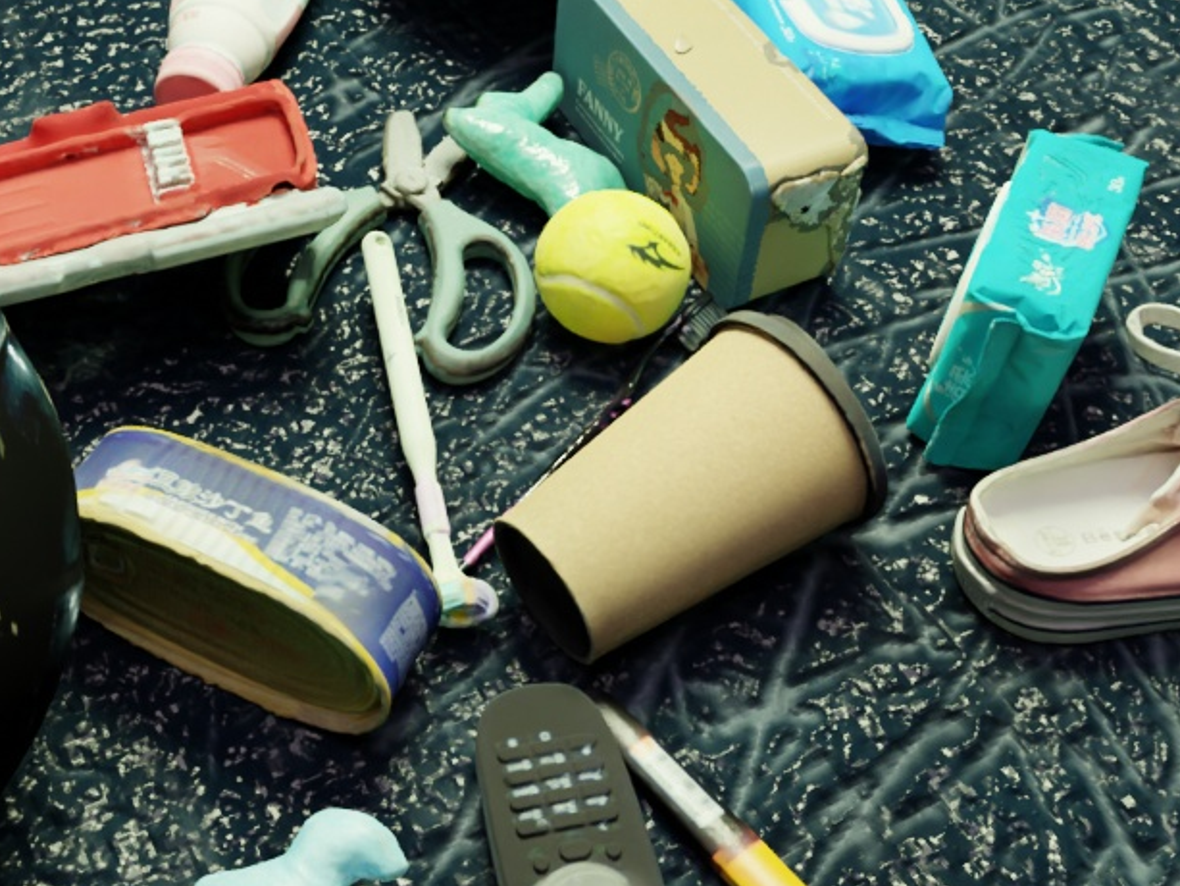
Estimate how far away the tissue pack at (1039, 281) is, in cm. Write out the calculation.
Edge pixels: (1093, 135), (949, 467)
Actual size parallel to the image plane ≈ 14.6 cm
Size in pixels = √((1093 − 949)² + (467 − 135)²) = 362 px
Focal length ≈ 1770 px
Depth = focal length × actual size ÷ size in pixels = 1770 × 14.6 ÷ 362 = 71.4 cm
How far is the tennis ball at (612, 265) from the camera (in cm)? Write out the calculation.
Edge pixels: (533, 265), (692, 265)
Actual size parallel to the image plane ≈ 6.7 cm
Size in pixels = 692 − 533 = 159 px
Depth = focal length × actual size ÷ size in pixels = 1770 × 6.7 ÷ 159 = 74.6 cm
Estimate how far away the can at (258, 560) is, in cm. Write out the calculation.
Edge pixels: (75, 472), (428, 639)
Actual size parallel to the image plane ≈ 14.0 cm
Size in pixels = √((428 − 75)² + (639 − 472)²) = 391 px
Depth = focal length × actual size ÷ size in pixels = 1770 × 14.0 ÷ 391 = 63.4 cm
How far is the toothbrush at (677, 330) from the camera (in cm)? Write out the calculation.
Edge pixels: (712, 299), (463, 557)
Actual size parallel to the image plane ≈ 14.5 cm
Size in pixels = √((712 − 463)² + (557 − 299)²) = 359 px
Depth = focal length × actual size ÷ size in pixels = 1770 × 14.5 ÷ 359 = 71.5 cm
